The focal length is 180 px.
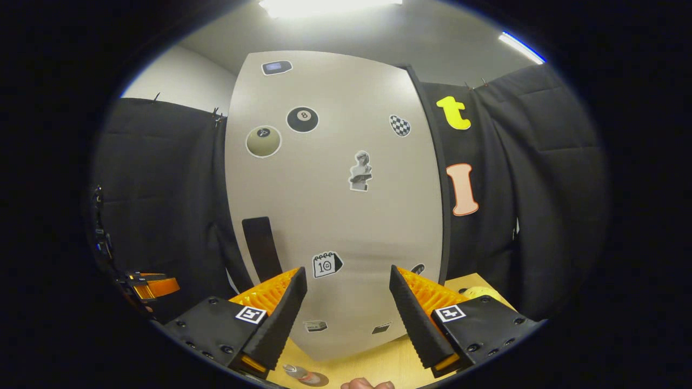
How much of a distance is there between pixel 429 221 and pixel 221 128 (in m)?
1.120

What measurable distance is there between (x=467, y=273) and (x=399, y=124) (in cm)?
100.4

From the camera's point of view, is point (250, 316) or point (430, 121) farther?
point (430, 121)

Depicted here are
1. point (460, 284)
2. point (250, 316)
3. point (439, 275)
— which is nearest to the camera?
point (250, 316)

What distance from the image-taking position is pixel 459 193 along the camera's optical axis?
0.771 meters

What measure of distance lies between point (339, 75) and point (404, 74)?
169 millimetres

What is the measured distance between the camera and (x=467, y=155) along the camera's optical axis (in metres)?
0.766

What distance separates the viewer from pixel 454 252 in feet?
2.505

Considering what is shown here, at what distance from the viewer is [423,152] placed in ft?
0.965

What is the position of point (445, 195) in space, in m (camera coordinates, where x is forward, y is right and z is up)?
(0.307, 0.197, 0.006)

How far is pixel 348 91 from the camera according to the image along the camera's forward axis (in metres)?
0.246

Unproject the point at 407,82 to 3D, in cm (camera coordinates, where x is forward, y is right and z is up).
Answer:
(28.5, 13.3, 29.0)

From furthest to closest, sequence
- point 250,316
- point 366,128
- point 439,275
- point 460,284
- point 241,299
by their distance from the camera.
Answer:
point 460,284, point 439,275, point 366,128, point 241,299, point 250,316

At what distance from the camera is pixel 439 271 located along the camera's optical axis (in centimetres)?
32.5

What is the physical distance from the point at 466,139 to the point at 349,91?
0.873 m

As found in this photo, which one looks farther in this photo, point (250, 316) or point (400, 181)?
point (400, 181)

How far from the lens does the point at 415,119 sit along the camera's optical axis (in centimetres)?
28.9

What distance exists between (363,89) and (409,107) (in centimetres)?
10.2

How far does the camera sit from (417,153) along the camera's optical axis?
29.0 cm

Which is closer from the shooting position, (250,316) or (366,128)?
(250,316)

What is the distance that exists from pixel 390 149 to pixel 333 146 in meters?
0.096

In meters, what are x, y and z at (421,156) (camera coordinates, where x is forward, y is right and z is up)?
(0.293, 0.139, 0.088)

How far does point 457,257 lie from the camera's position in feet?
2.495
